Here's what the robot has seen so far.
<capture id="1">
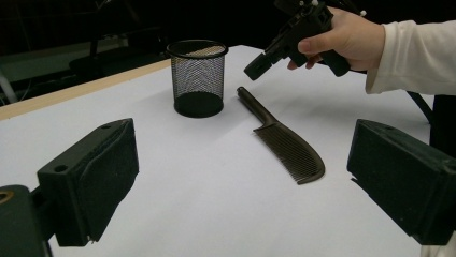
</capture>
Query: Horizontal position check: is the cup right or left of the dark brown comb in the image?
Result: left
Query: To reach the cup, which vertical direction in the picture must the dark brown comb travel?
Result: up
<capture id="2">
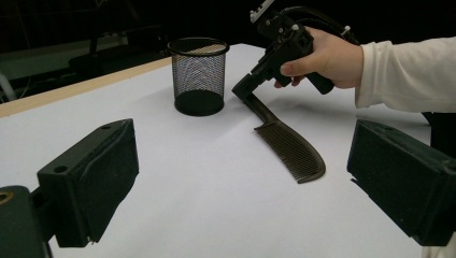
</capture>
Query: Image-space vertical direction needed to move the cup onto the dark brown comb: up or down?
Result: down
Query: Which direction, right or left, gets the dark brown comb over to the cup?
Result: left
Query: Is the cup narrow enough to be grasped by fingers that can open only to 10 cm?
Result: yes
